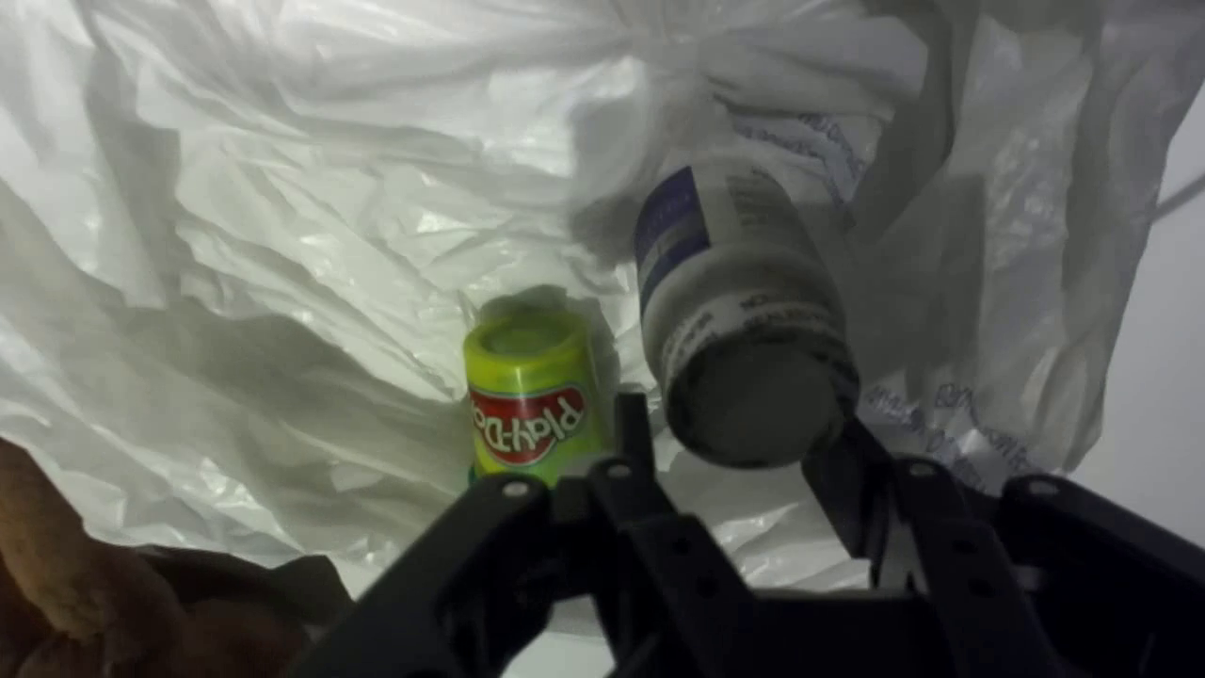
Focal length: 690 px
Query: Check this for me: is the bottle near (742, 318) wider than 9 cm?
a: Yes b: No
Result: b
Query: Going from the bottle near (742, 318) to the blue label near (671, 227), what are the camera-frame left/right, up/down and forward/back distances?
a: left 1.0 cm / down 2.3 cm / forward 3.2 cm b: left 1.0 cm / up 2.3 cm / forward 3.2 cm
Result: b
